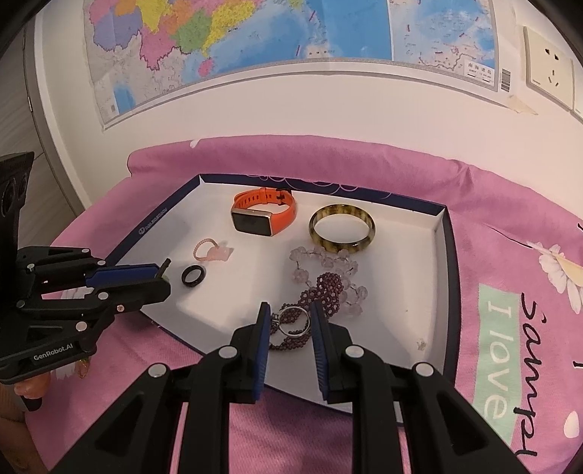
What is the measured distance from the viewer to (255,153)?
1.110ft

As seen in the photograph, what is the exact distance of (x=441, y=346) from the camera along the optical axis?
11.2 cm

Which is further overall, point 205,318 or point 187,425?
point 205,318

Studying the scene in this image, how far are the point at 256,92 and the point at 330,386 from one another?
35.5 centimetres

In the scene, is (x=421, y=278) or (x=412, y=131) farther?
(x=412, y=131)

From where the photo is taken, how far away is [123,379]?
120 millimetres

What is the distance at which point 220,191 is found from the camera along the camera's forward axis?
0.940 ft

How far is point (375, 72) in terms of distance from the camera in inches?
8.37

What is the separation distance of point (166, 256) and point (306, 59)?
0.956ft

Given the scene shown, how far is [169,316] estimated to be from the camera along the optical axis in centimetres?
16.4

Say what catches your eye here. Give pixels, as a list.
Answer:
- amber bangle [340,245]
- black ring [184,278]
- pink flower ring [212,251]
- purple beaded bracelet [327,289]
- clear bead bracelet [325,259]
- silver ring [286,330]

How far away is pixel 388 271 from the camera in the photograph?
174 mm

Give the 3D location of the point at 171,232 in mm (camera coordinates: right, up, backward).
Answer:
(-140, 7, -245)

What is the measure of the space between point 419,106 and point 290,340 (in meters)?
0.285

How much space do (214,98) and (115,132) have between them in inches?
16.98

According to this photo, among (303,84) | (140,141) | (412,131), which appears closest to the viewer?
(412,131)

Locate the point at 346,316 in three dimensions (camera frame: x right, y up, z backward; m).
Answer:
(0.038, -0.055, -0.150)

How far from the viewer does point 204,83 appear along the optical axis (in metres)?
0.307
